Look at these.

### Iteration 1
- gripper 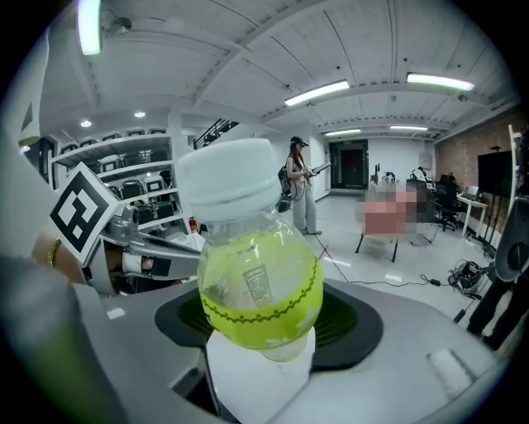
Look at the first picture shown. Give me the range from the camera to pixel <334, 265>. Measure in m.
1.26
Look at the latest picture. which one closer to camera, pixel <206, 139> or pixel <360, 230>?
pixel <360, 230>

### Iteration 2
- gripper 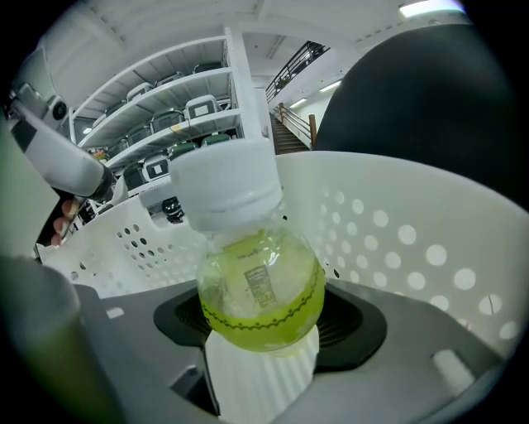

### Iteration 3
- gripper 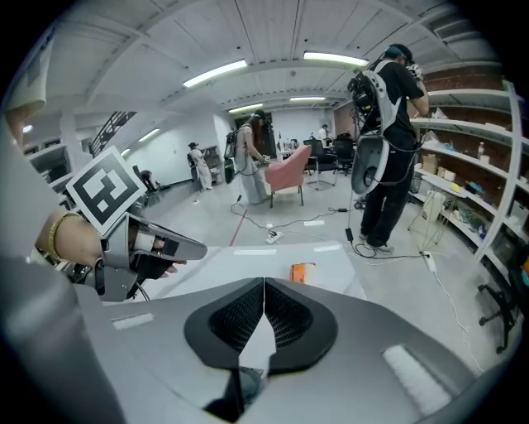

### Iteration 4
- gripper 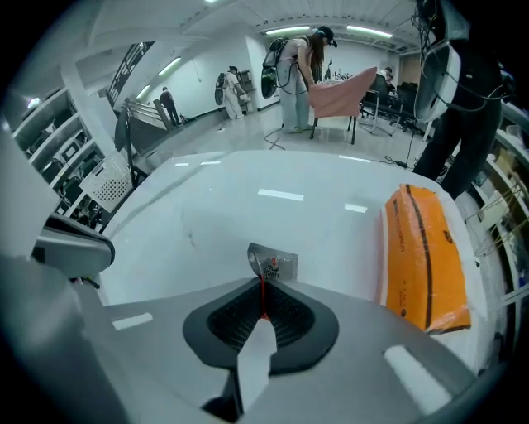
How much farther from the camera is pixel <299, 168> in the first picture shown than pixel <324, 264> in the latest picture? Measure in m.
1.61
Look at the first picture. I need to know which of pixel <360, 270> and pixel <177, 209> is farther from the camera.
pixel <177, 209>
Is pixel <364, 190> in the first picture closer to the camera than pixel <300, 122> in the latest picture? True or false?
false
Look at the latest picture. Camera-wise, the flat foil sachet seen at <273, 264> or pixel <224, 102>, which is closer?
flat foil sachet seen at <273, 264>
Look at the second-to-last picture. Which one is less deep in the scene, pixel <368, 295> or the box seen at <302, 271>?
box seen at <302, 271>
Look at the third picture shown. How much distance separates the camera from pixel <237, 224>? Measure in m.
1.69
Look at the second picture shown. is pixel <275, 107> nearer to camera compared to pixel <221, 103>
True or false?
false
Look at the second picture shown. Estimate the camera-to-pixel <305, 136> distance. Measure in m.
3.89
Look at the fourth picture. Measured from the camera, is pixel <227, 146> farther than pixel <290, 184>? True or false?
true
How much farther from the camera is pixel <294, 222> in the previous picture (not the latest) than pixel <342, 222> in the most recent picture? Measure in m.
1.34
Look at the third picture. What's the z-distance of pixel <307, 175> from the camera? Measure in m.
3.37
